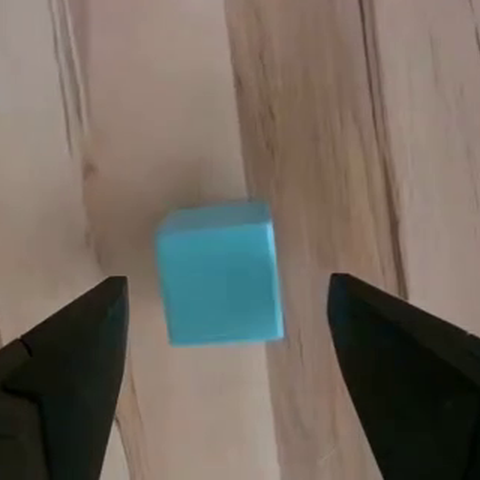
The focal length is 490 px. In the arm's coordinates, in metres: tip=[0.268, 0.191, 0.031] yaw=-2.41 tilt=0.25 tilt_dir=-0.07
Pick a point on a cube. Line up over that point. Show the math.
Cube: at (221, 273)
Where the gripper would land: (239, 280)
Error right in the picture ≈ -0.004 m
Error up in the picture ≈ 0.001 m
Picture right, in the arm's axes = (cos(yaw), sin(yaw)) = (cos(-2.41), sin(-2.41)) = (-0.744, -0.668)
Picture up, in the arm's axes = (-sin(yaw), cos(yaw)) = (0.668, -0.744)
Move = error right * picture right + error up * picture up = -0.004 * (-0.744, -0.668) + 0.001 * (0.668, -0.744) = (0.004, 0.002) m
Target = tip + move = (0.268, 0.191) + (0.004, 0.002) = (0.272, 0.193) m
Length of the move = sqrt(0.004^2 + 0.002^2) = 0.004 m
Lined up to begin with (within 0.02 m)? 0.004 < 0.02, so yes
